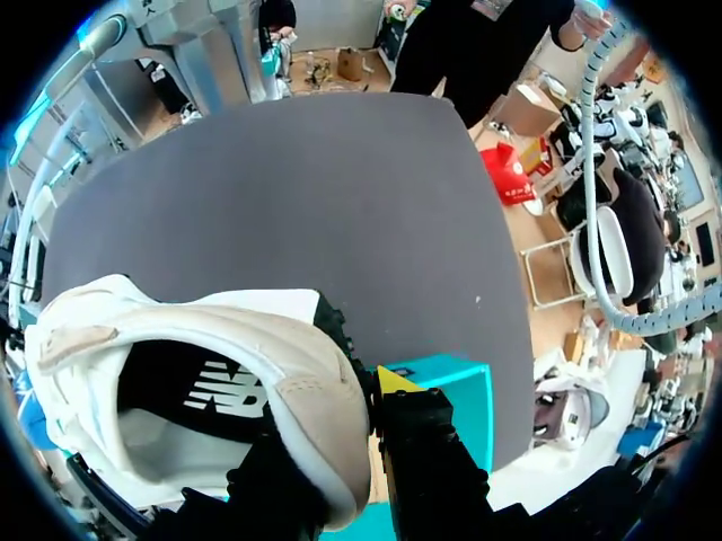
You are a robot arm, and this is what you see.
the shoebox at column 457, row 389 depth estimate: 12.6 inches.
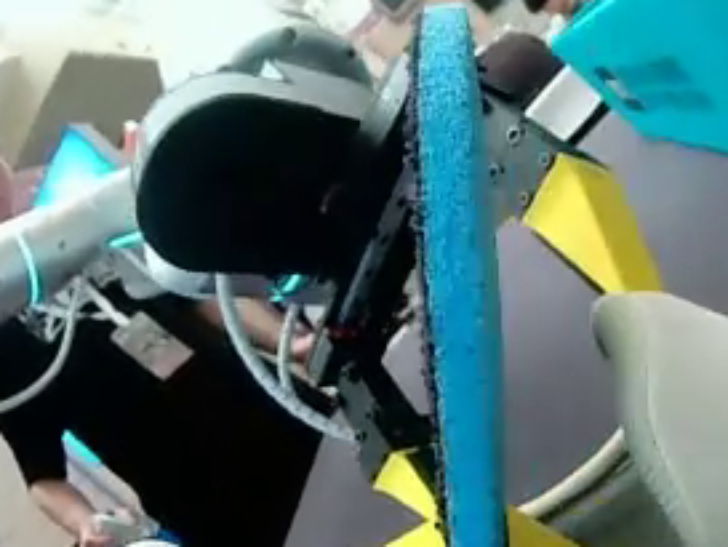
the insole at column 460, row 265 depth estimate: 2.5 inches.
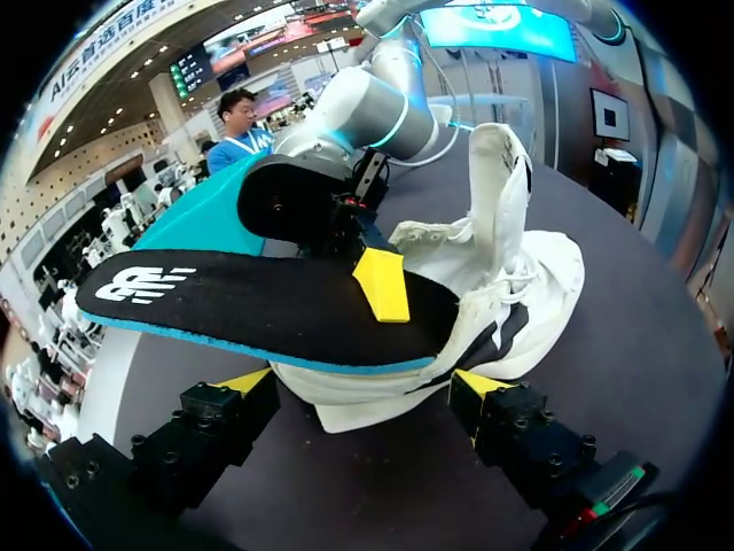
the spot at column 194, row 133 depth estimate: 183.2 inches.
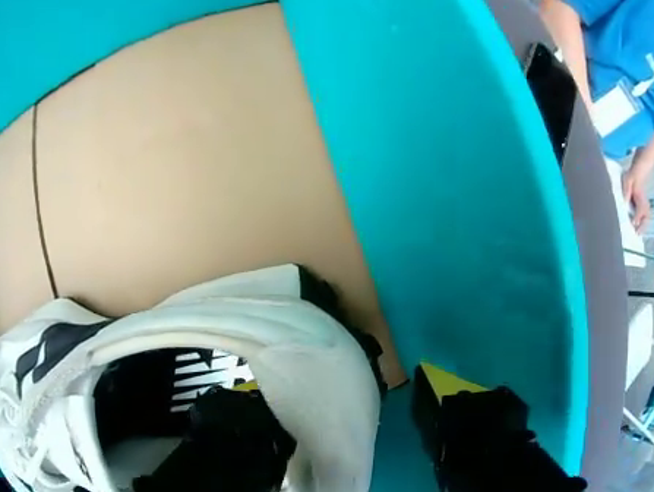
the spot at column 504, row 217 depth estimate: 2.5 inches.
